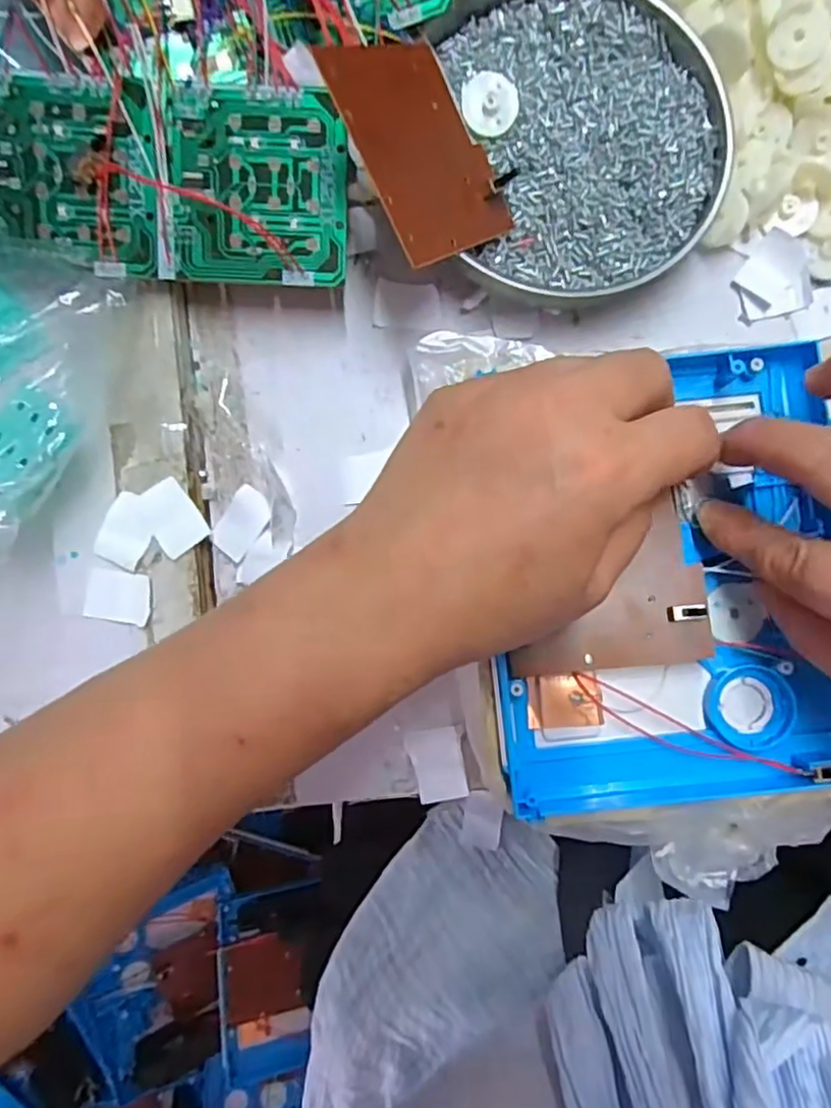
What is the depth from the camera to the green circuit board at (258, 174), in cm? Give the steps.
Edges: (258, 87), (258, 283)
Actual span across the line of sight ≈ 7.7 cm
Apparent span = 283 − 87 = 196 px
Focal length ≈ 670 px
Distance from the camera = focal length × actual span / apparent span = 670 × 7.7 / 196 = 26.3 cm
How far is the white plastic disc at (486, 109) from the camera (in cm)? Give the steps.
Edges: (489, 71), (489, 139)
Actual span across the line of sight ≈ 2.8 cm
Apparent span = 139 − 71 = 68 px
Distance from the camera = focal length × actual span / apparent span = 670 × 2.8 / 68 = 27.6 cm
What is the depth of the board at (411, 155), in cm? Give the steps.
Edges: (369, 46), (465, 251)
Actual span across the line of sight ≈ 8.4 cm
Apparent span = √((465 − 369)² + (251 − 46)²) = 226 px
Distance from the camera = focal length × actual span / apparent span = 670 × 8.4 / 226 = 24.9 cm
